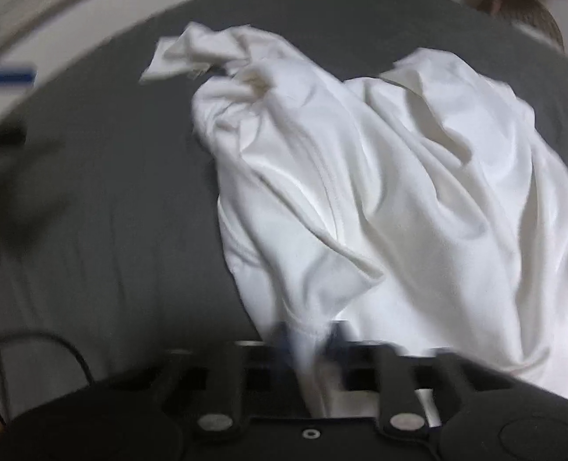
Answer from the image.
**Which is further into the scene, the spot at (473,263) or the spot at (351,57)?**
The spot at (351,57)

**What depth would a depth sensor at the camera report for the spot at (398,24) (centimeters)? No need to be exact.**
41 cm

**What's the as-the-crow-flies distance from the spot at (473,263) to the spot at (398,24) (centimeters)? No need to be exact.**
44 cm

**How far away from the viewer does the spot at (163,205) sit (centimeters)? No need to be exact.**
24 cm

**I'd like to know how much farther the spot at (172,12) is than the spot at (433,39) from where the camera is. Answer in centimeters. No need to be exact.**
15 cm

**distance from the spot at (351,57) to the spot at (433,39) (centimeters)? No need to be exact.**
16 cm

